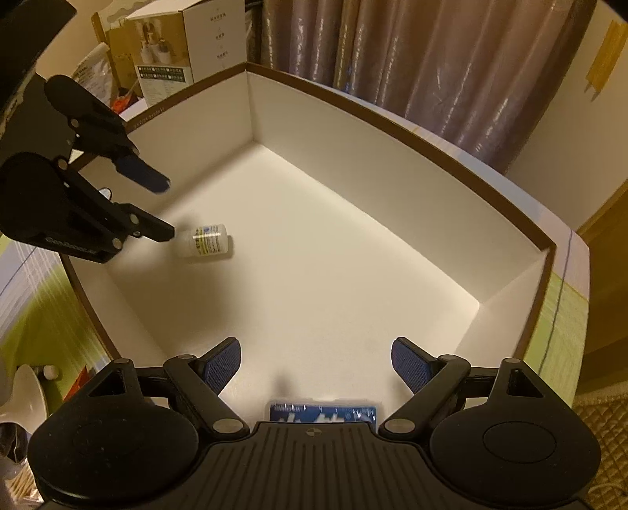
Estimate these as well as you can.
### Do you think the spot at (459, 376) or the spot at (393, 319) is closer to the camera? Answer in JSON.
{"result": "spot at (459, 376)"}

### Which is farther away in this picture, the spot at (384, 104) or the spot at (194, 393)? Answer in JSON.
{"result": "spot at (384, 104)"}

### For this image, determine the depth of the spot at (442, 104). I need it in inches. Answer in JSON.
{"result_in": 42}

